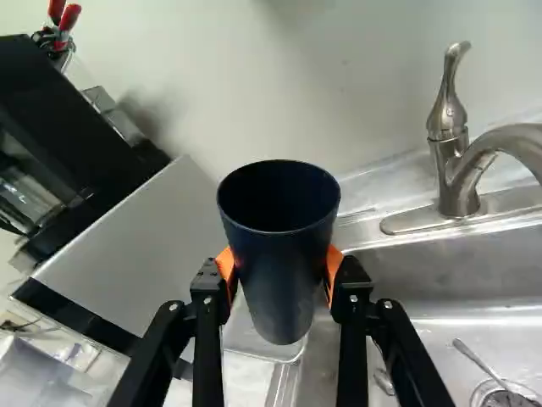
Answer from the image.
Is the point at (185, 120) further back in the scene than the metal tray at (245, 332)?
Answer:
yes
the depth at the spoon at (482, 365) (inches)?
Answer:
About 13.7 in from the camera.
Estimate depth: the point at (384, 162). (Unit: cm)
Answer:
Its depth is about 43.4 cm.
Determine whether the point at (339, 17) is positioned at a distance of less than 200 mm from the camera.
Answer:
no
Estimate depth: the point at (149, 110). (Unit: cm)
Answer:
Estimated at 51.9 cm.
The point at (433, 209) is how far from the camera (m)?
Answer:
Roughly 0.379 m from the viewpoint.
